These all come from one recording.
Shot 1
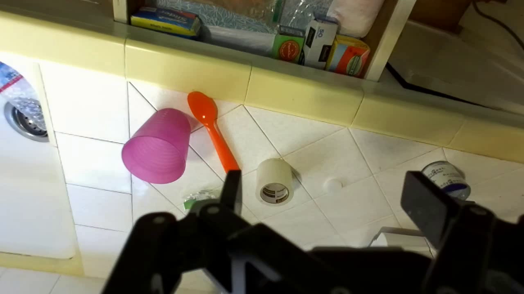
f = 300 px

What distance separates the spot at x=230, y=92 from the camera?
Roughly 39.6 centimeters from the viewpoint.

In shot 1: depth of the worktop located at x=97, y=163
47.8 centimeters, roughly.

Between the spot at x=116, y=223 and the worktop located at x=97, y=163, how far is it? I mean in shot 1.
14.7 centimeters

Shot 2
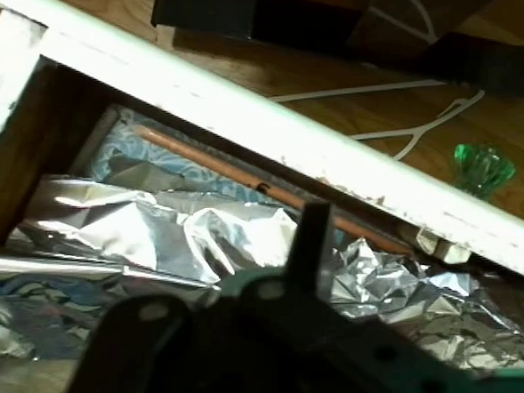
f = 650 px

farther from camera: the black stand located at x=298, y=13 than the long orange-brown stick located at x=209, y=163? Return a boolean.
True

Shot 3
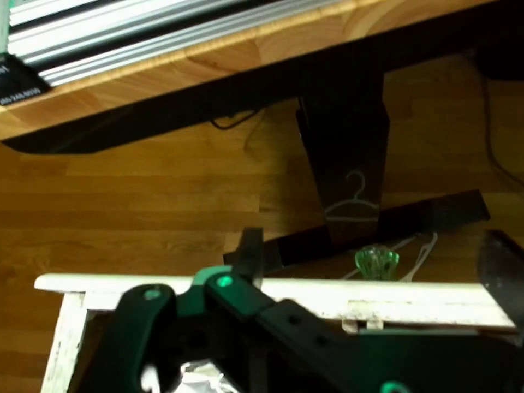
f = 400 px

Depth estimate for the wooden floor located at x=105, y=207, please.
Roughly 126.2 centimeters.

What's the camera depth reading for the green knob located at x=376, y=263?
Maybe 26.5 centimeters.

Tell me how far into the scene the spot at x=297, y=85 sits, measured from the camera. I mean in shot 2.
Estimated at 103.8 centimeters.

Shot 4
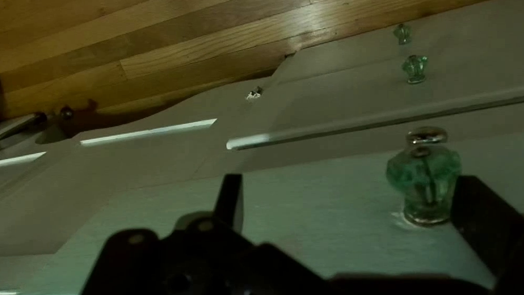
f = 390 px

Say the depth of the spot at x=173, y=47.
The depth is 94.9 centimeters.

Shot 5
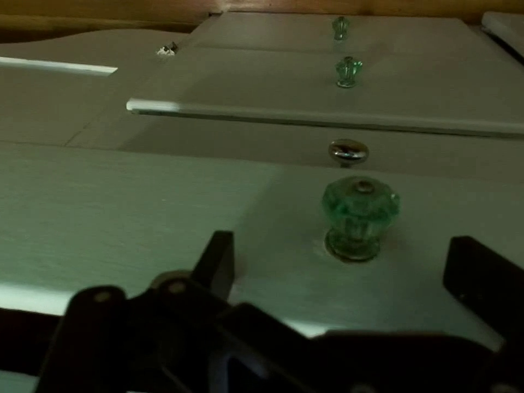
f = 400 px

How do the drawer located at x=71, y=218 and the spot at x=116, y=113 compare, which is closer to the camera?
The drawer located at x=71, y=218 is closer to the camera.

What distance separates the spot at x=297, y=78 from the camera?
Close to 47.1 centimeters.

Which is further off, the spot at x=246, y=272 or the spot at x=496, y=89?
The spot at x=496, y=89.

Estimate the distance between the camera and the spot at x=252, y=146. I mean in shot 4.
Approximately 46.6 centimeters.

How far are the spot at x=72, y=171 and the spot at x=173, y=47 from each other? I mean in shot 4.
About 44.3 centimeters.

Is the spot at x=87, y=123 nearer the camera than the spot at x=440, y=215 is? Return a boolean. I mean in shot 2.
False

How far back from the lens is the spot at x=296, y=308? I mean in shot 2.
11.2 centimeters or so.

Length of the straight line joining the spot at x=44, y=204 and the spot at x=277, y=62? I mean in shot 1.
~72.0 centimeters

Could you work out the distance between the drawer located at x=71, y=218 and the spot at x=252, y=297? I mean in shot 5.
approx 9.6 centimeters

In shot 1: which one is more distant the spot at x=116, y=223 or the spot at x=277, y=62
Farther: the spot at x=116, y=223

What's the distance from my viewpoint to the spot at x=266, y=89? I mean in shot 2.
Somewhere near 103.9 centimeters.

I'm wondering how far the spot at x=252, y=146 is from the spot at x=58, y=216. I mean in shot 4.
Estimated: 25.0 centimeters.

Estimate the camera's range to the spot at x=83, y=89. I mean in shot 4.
That's 108.7 centimeters.

